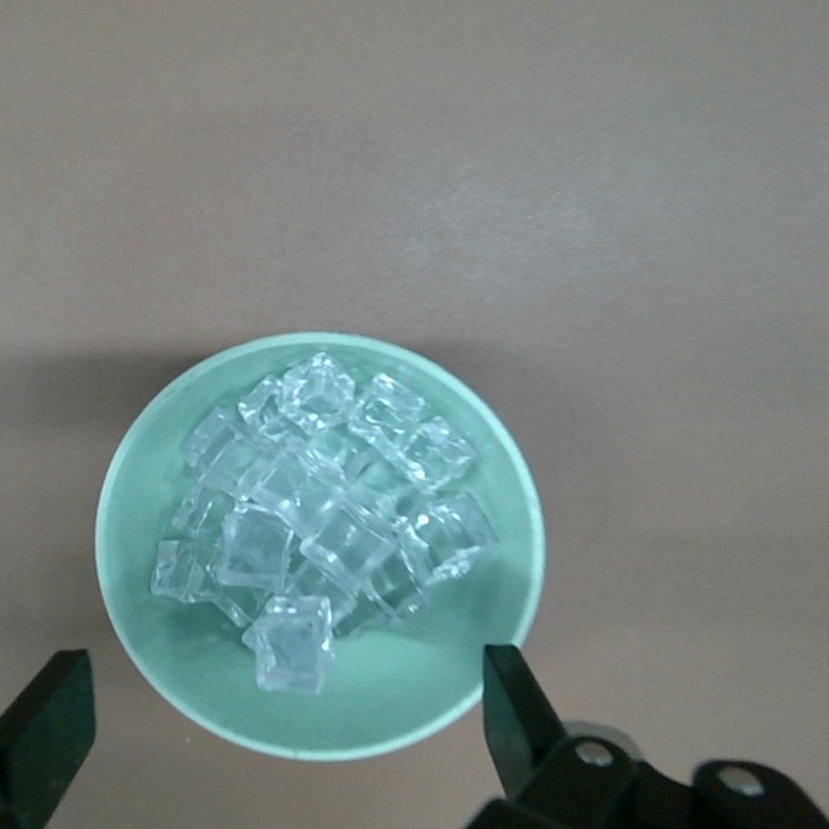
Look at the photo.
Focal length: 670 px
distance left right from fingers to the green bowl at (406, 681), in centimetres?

3.5 right

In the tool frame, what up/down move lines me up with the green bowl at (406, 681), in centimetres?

3.0 down

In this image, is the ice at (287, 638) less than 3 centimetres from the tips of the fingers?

No

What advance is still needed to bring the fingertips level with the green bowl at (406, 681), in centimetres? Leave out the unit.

4.6

